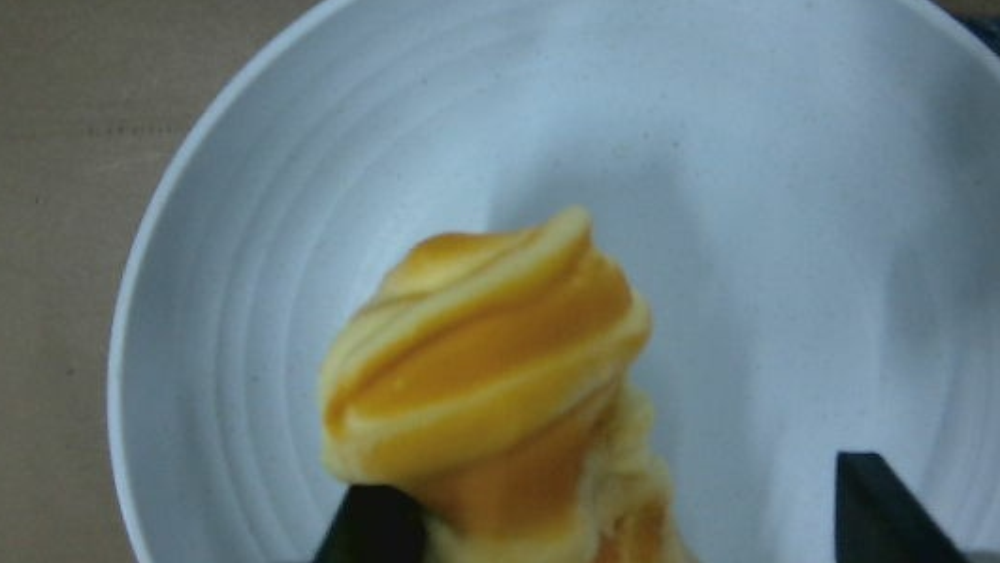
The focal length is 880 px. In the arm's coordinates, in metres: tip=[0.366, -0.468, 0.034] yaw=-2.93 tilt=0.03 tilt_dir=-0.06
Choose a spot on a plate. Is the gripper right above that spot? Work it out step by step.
Plate: at (855, 225)
Where the gripper would land: (616, 488)
Error right in the picture ≈ 0.054 m
Error up in the picture ≈ 0.043 m
Picture right, in the arm's axes = (cos(yaw), sin(yaw)) = (cos(-2.93), sin(-2.93)) = (-0.978, -0.210)
Picture up, in the arm's axes = (-sin(yaw), cos(yaw)) = (0.210, -0.978)
Move = error right × picture right + error up × picture up = 0.054 × (-0.978, -0.210) + 0.043 × (0.210, -0.978) = (-0.044, -0.053) m
New position = tip + move = (0.366, -0.468) + (-0.044, -0.053) = (0.322, -0.521) m
Length of the move = √((-0.044)² + (-0.053)²) = 0.069 m
Lined up (within 0.02 m)? 0.069 ≥ 0.02, so no
